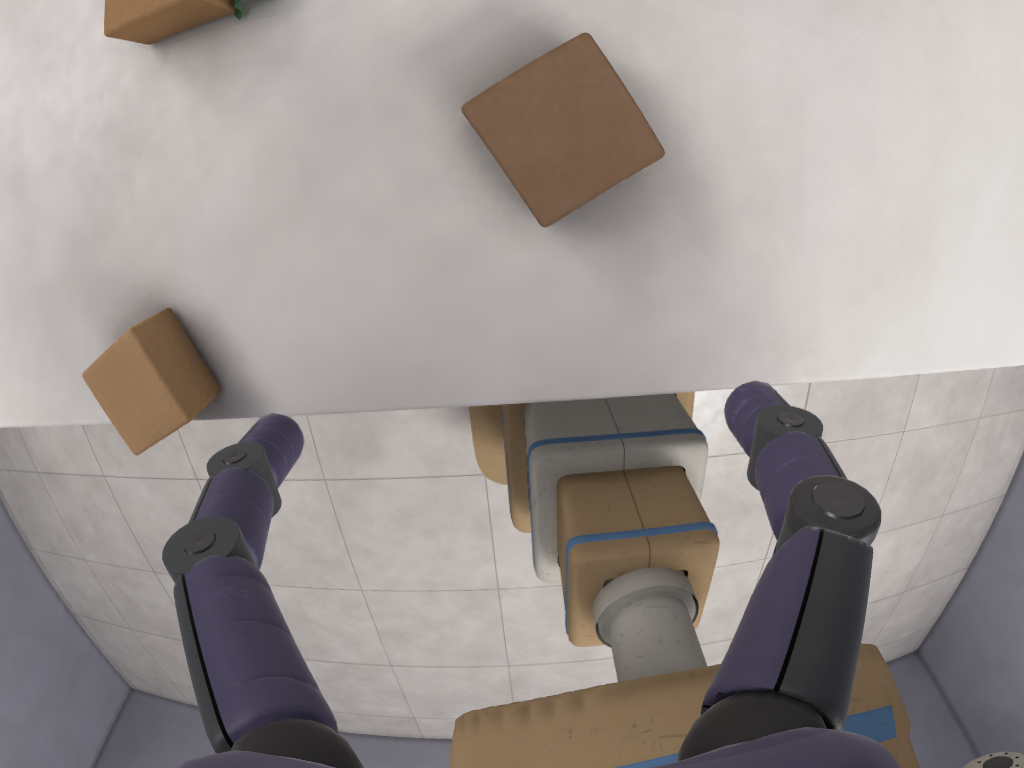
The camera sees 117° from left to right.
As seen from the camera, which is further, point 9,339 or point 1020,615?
point 1020,615

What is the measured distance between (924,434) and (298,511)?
7.435ft

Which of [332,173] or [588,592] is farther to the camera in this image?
[588,592]

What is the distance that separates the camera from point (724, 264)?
35.6 cm

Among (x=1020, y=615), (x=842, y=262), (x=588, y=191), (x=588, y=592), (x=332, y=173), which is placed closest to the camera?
(x=588, y=191)

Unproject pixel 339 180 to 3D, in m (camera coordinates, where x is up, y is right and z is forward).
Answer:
(0.146, -0.124, 0.327)

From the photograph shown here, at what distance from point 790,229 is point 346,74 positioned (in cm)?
35.4

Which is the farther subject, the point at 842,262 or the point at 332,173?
the point at 842,262

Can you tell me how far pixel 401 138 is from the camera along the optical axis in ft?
1.037

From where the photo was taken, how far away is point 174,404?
1.093ft

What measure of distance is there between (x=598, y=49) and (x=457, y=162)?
126 mm

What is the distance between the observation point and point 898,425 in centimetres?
141.7

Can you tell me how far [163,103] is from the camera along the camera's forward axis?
0.949 feet

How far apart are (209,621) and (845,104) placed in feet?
1.546

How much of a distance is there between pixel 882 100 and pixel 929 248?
146 millimetres

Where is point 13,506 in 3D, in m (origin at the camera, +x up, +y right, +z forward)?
(-0.615, -2.501, 1.576)

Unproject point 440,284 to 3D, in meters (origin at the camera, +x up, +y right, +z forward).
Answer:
(0.073, -0.052, 0.361)

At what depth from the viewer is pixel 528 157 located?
270mm

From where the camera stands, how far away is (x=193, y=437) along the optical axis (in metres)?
1.395

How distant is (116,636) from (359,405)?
9.688 ft

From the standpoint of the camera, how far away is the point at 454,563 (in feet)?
5.258

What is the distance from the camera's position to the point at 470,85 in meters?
0.302

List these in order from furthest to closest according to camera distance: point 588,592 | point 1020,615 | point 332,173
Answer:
point 1020,615, point 588,592, point 332,173
